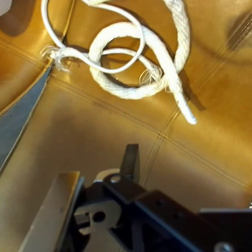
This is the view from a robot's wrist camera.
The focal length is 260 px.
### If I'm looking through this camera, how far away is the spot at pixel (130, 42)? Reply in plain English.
The spot at pixel (130, 42) appears at a camera distance of 14.8 inches.

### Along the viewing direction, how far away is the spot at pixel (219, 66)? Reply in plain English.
The spot at pixel (219, 66) is at a depth of 14.1 inches.

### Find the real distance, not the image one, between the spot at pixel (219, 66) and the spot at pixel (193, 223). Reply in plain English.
The direct distance between the spot at pixel (219, 66) and the spot at pixel (193, 223) works out to 12.8 inches.

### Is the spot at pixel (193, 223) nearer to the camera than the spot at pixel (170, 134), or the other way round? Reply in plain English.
In this photo, of the spot at pixel (170, 134) and the spot at pixel (193, 223), the one closer to the camera is the spot at pixel (193, 223).

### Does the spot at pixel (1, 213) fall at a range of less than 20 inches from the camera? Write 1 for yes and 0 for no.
1

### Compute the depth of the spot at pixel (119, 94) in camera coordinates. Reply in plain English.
The z-distance from the camera to the spot at pixel (119, 94) is 16.4 inches.

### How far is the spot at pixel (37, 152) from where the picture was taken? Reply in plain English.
In camera coordinates, the spot at pixel (37, 152) has a depth of 14.8 inches.

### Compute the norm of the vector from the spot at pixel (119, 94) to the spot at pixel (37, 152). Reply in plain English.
The Euclidean distance from the spot at pixel (119, 94) to the spot at pixel (37, 152) measures 5.8 inches.

